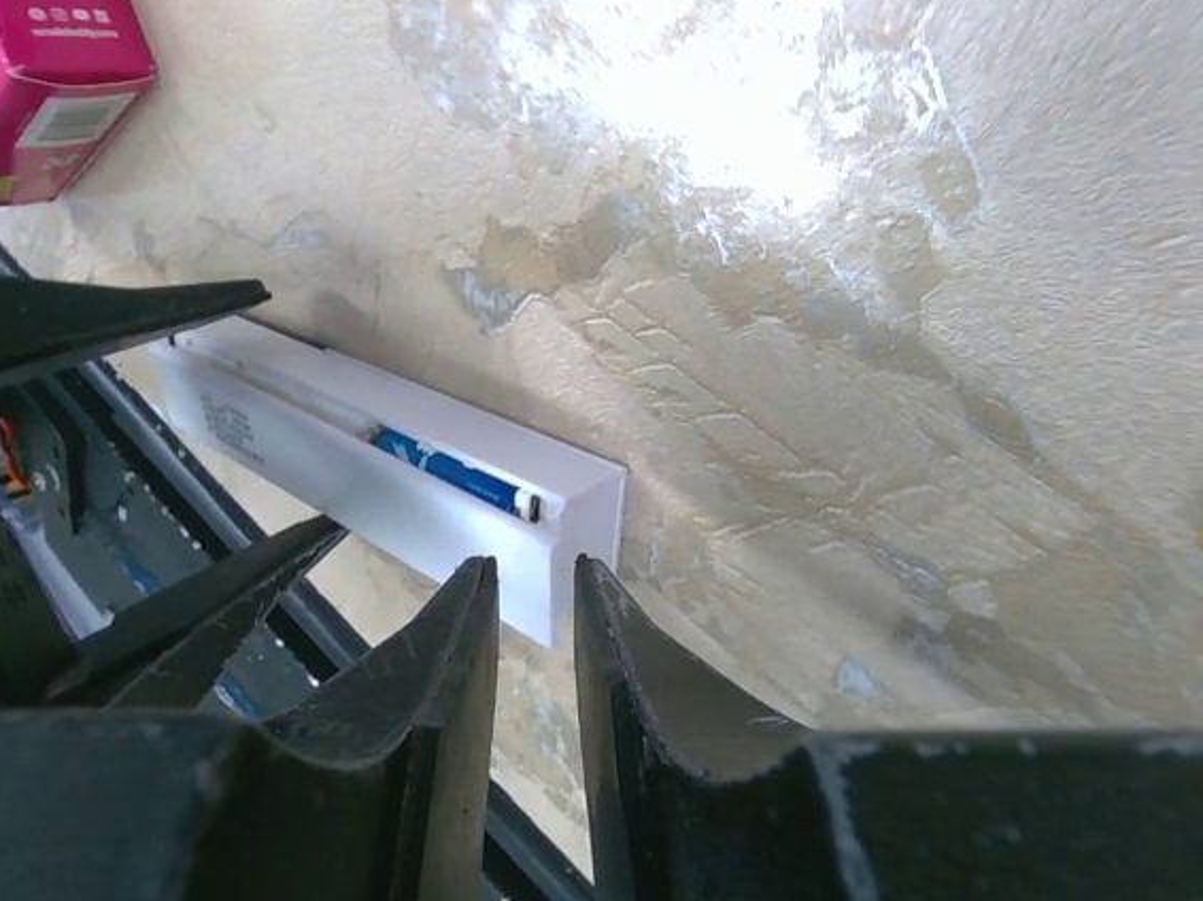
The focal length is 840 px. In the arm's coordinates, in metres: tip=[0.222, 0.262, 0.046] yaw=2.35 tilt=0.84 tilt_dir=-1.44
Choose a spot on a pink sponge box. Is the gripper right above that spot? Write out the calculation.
Pink sponge box: pixel (9, 56)
Where the gripper would land: (655, 504)
Offset right in the image ~ -0.175 m
Offset up in the image ~ 0.090 m
Image right, in the arm's axes = (cos(yaw), sin(yaw)) = (cos(2.35), sin(2.35)) = (-0.703, 0.711)
Image up, in the arm's axes = (-sin(yaw), cos(yaw)) = (-0.711, -0.703)
Move = offset right * image right + offset up * image up = -0.175 * (-0.703, 0.711) + 0.090 * (-0.711, -0.703) = (0.059, -0.188) m
New position = tip + move = (0.222, 0.262) + (0.059, -0.188) = (0.281, 0.074) m
Distance to move = sqrt(0.059**2 + (-0.188)**2) = 0.197 m
Lined up (within 0.02 m)? 0.197 >= 0.02, so no
